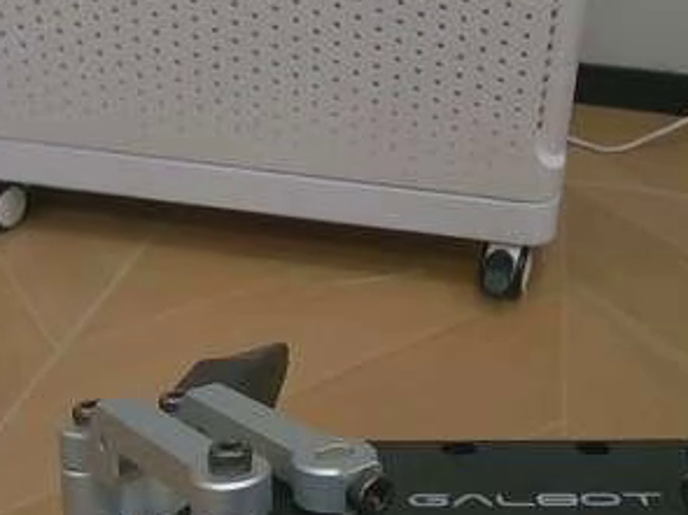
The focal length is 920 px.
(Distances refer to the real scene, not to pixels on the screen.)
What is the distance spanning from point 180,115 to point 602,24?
62.0 centimetres

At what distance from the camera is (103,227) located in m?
0.931

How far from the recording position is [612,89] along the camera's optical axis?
119.8cm

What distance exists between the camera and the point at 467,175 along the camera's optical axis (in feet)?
2.558

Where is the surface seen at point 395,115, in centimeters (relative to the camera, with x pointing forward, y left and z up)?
(76.5, -4.3, 11.9)

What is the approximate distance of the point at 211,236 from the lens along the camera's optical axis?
3.023ft

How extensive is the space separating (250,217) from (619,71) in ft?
1.827

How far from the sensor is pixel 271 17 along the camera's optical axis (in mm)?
744

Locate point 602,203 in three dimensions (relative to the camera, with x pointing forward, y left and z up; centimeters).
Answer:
(99.3, -28.6, 5.8)

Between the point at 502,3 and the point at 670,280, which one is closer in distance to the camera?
the point at 502,3

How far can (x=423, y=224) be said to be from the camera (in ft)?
2.670

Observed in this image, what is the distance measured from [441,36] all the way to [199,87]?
21.6 cm

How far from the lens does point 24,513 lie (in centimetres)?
63.7

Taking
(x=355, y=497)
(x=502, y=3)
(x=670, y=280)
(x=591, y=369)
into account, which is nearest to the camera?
(x=355, y=497)

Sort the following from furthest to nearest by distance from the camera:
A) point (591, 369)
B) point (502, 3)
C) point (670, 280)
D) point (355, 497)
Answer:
point (670, 280) → point (591, 369) → point (502, 3) → point (355, 497)

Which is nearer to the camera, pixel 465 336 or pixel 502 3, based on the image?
pixel 502 3

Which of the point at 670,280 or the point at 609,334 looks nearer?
the point at 609,334

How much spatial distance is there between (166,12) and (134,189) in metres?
0.175

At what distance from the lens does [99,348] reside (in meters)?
0.777

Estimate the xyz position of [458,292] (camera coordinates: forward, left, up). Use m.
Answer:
(0.846, -0.105, -0.031)

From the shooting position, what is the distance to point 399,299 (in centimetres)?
83.5

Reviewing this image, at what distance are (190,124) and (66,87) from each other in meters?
0.113

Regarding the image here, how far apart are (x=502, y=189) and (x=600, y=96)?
50.4 cm
